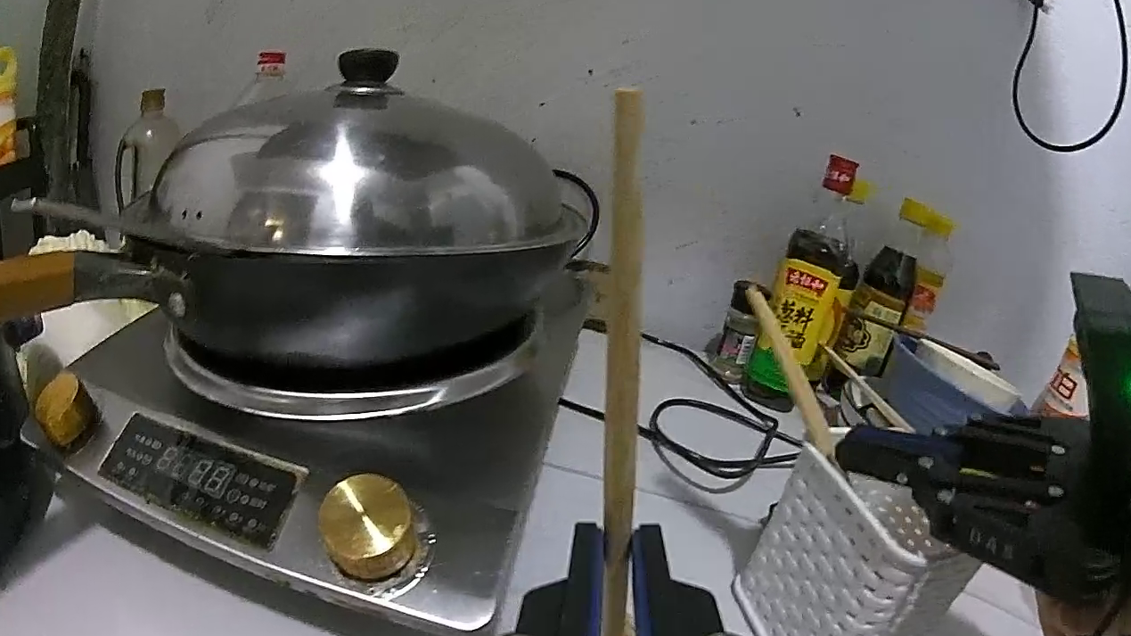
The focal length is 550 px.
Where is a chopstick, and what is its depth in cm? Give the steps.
Location: (797, 384)
Edges: (754, 287), (830, 458)
Apparent size = sqrt((830 - 754)^2 + (458 - 287)^2) = 187 px
True size: about 9.2 cm
Depth = focal length * true size / apparent size = 550 * 9.2 / 187 = 27.1 cm
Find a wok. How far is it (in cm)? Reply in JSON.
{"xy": [307, 311], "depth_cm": 21.9}
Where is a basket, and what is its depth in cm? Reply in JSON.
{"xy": [847, 581], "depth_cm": 23.0}
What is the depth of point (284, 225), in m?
0.213
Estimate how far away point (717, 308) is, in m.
0.636
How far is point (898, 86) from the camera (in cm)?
49.0
